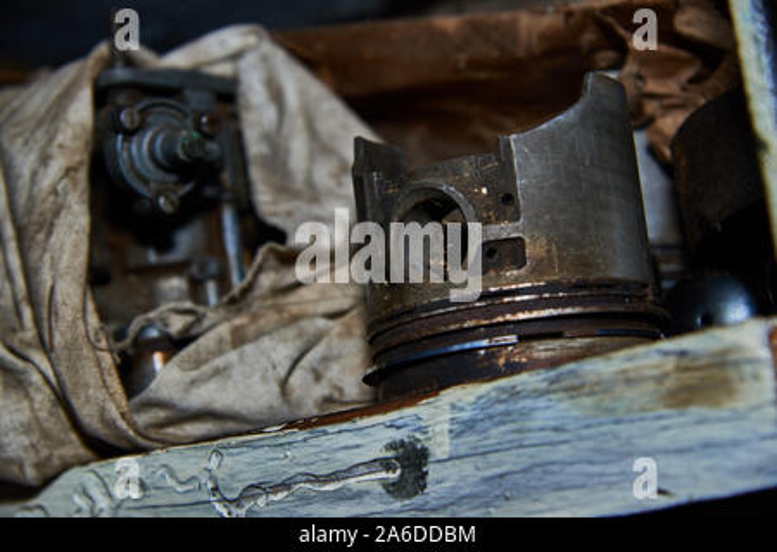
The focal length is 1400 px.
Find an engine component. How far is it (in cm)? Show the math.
Position in the image: (166, 200)
Edge pixels: (138, 390), (173, 69)
Apparent size = sqrt((173 - 138)^2 + (390 - 69)^2) = 323 px
Physical size: about 12.8 cm
Distance from the camera = focal length * physical size / apparent size = 1400 * 12.8 / 323 = 55.5 cm
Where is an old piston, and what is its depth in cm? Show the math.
Position in the image: (525, 250)
Edge pixels: (366, 378), (632, 161)
Apparent size = sqrt((632 - 366)^2 + (378 - 161)^2) = 343 px
Physical size: about 10.2 cm
Distance from the camera = focal length * physical size / apparent size = 1400 * 10.2 / 343 = 41.6 cm
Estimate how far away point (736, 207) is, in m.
0.436
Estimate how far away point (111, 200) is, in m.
0.553
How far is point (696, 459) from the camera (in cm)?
36.6
